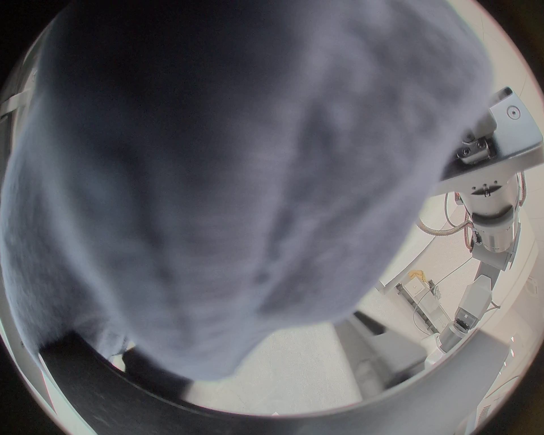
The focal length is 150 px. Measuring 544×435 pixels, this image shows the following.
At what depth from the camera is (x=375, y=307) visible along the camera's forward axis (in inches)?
39.76

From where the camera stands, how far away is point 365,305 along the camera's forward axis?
37.92 inches

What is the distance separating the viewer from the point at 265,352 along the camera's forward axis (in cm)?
40.1

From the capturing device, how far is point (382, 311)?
99.8 cm

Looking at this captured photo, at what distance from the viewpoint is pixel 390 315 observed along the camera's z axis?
1.01 m

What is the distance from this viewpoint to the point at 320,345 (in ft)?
1.69
